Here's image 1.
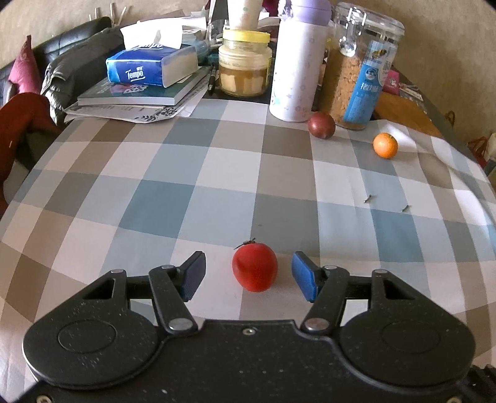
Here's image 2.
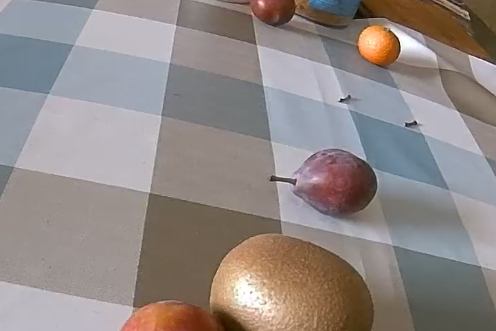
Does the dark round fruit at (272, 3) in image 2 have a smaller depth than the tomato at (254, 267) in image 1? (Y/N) N
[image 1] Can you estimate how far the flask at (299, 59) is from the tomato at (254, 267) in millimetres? 257 mm
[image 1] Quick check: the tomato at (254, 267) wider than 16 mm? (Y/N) Y
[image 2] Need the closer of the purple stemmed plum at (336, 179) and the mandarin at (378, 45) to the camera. The purple stemmed plum
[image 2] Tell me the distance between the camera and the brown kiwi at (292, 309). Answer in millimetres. 155 mm
